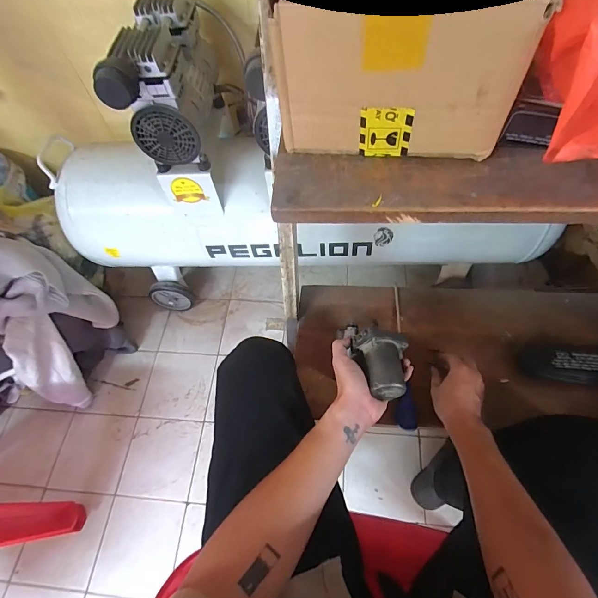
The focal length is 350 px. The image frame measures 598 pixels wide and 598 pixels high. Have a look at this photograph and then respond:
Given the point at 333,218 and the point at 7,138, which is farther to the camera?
the point at 7,138

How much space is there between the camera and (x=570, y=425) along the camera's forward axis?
0.448 meters

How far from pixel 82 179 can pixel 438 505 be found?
1.145 metres

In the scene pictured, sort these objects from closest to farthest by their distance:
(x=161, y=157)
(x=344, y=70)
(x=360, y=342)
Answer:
(x=344, y=70)
(x=360, y=342)
(x=161, y=157)

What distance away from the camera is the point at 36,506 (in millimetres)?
749

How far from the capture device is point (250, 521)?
1.208 feet

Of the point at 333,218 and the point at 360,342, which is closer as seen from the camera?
the point at 333,218

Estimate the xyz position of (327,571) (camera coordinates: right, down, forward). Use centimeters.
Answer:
(3.3, 30.9, 39.6)

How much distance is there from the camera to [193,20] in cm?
65.8

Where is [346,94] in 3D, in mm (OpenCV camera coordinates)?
(41, -175, 295)

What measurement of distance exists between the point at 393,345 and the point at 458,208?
0.774 feet

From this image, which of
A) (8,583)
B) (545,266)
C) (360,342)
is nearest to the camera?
(360,342)

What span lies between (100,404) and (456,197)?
3.557ft

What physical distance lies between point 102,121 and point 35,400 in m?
0.820

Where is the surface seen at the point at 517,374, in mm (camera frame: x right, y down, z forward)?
(375, 129, 589)

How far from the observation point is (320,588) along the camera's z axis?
38.4cm

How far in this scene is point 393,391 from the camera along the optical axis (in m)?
0.460

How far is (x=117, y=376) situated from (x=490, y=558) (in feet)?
3.369

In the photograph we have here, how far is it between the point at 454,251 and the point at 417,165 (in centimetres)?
58.8

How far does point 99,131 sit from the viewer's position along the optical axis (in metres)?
1.036

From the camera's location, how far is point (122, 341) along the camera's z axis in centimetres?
105.4

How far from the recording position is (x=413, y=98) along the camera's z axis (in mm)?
290

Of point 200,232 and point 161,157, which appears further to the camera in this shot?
point 200,232
